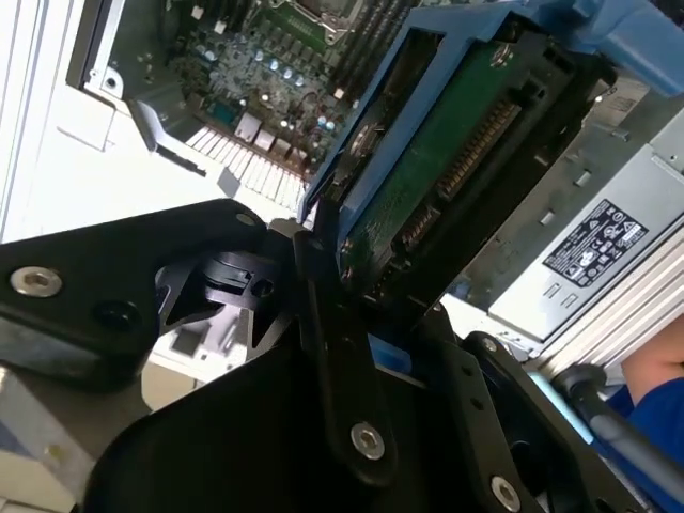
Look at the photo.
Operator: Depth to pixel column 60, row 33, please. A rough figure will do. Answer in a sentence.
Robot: In this image, the depth of pixel column 60, row 33 is roughly 391 millimeters.
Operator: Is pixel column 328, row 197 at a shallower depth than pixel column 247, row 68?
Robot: Yep.
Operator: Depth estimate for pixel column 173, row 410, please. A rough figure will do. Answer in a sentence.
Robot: The camera sees pixel column 173, row 410 at a depth of 65 millimeters.
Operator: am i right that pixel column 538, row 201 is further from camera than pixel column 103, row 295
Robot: Yep.
